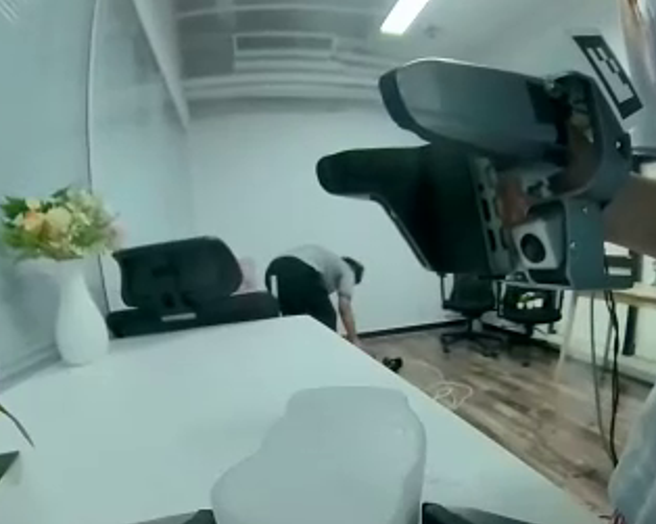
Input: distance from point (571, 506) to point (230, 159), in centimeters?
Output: 352.8 cm
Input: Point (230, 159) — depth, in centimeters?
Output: 324.0 cm
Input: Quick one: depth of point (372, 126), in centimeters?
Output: 367.0 cm
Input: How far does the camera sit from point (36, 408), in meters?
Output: 0.281 m
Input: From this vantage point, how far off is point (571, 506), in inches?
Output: 4.3 in
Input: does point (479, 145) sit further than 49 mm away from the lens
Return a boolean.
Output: true
